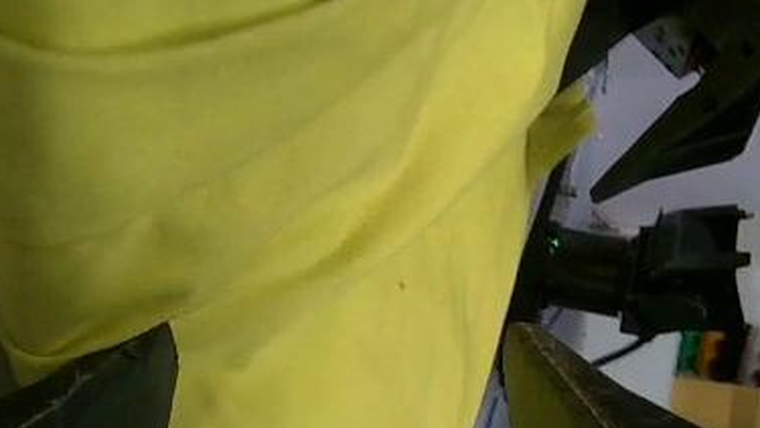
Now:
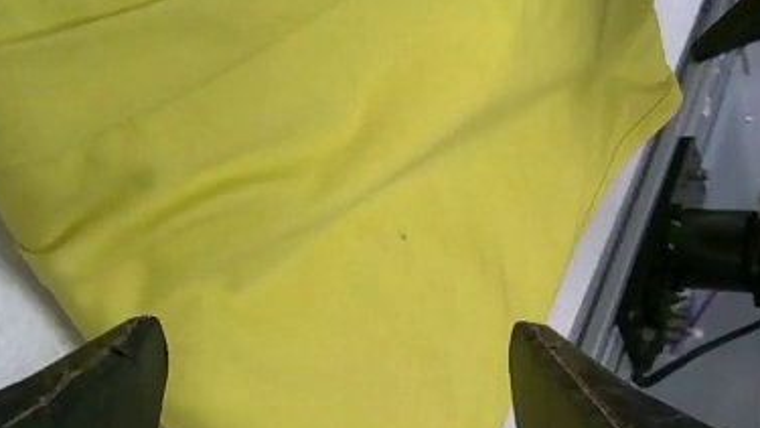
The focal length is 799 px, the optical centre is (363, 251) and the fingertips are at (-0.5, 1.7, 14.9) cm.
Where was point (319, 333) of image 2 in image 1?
[318, 409]
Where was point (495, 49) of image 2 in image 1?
[525, 81]
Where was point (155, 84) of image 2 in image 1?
[262, 124]
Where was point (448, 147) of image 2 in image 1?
[471, 185]
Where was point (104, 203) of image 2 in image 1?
[158, 295]
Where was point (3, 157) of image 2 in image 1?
[53, 227]
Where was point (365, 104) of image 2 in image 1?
[414, 143]
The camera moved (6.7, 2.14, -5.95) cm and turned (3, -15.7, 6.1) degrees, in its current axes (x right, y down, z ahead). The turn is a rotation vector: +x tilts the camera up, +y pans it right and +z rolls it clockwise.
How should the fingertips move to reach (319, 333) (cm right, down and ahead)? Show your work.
Match in image 1: (318, 409)
Lens distortion: small
Corrected for the turn = (318, 409) rotated by (-3, 15.7, -6.1) degrees = (561, 450)
Shift in x = 561 − 319 = 242 px
Pixels from centre = 561 − 363 = 198 px
Depth = (focal length × move right − pixels from centre × move ahead) / shift = (799 × 6.7 − 198 × (-5.95)) / 242 = (5353.3 − (-1178.1)) / 242 = 6531.4 / 242 = 27.0 cm
Right of the camera = (x − centre x) × depth / focal length = (319 − 363) × 27.0 / 799 = -1.5 cm
Down from the camera = (y − centre y) × depth / focal length = (333 − 251) × 27.0 / 799 = 2.8 cm
Offset = (right, down, depth) − fingertips = (-1.5, 2.8, 27.0) − (-0.5, 1.7, 14.9) = (-1.0, 1.1, 12.1) cm
Would closing now pinch that exact spot? no
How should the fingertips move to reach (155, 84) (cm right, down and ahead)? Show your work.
Match in image 1: (262, 124)
Lens distortion: small
Corrected for the turn = (262, 124) rotated by (-3, 15.7, -6.1) degrees = (471, 166)
Shift in x = 471 − 155 = 316 px
Pixels from centre = 471 − 363 = 108 px
Depth = (focal length × move right − pixels from centre × move ahead) / shift = (799 × 6.7 − 108 × (-5.95)) / 316 = (5353.3 − (-642.6)) / 316 = 5995.9 / 316 = 19.0 cm
Right of the camera = (x − centre x) × depth / focal length = (155 − 363) × 19.0 / 799 = -4.9 cm
Down from the camera = (y − centre y) × depth / focal length = (84 − 251) × 19.0 / 799 = -4.0 cm
Offset = (right, down, depth) − fingertips = (-4.9, -4.0, 19.0) − (-0.5, 1.7, 14.9) = (-4.4, -5.7, 4.1) cm
Would closing now pinch that exact spot? no
